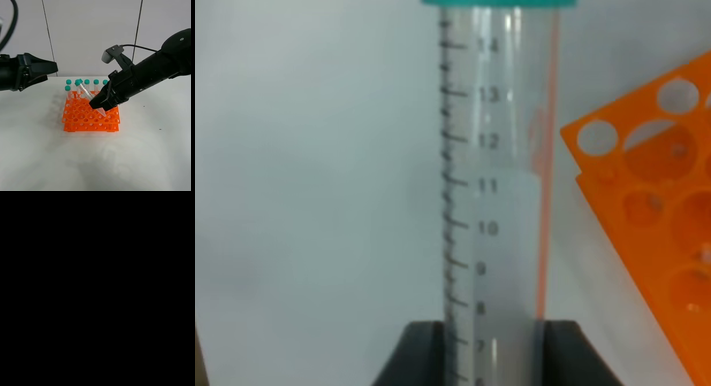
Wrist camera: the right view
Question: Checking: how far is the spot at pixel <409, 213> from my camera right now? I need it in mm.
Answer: 359 millimetres

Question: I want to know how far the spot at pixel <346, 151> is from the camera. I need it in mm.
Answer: 382 millimetres

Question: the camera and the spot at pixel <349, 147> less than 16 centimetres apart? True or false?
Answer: False

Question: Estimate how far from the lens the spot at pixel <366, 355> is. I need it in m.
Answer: 0.340 metres

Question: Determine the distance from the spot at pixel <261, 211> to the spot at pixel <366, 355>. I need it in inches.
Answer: 4.1 inches

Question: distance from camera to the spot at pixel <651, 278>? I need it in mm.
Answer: 268 millimetres

